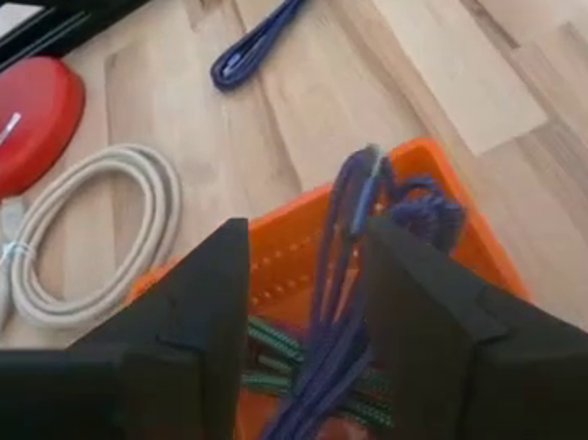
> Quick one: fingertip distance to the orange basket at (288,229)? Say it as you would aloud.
Thirteen centimetres.
